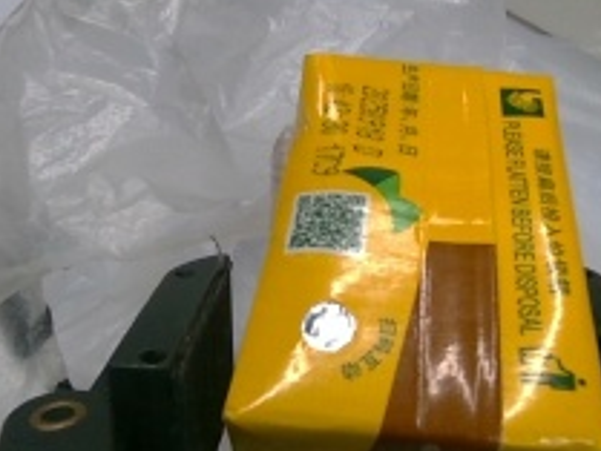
<question>Could you estimate how far the spot at (288,409) is from the camera? Give it in centimeters. Leave out the unit.</question>
<answer>6.1</answer>
<question>Give the depth of the carton near (421,297) relative to the camera. Give it in centimeters. Leave out the unit.</question>
<answer>6.9</answer>
<question>Find the distance between the spot at (565,354) and the camera. Give it in centimeters. Leave out the unit.</question>
<answer>6.5</answer>
<question>Let me know the depth of the spot at (202,386). Give it in centimeters. Leave out the unit.</question>
<answer>8.1</answer>
<question>is the spot at (550,38) more distant from the lens than the spot at (461,357)
Reply YES or NO.</question>
<answer>YES</answer>
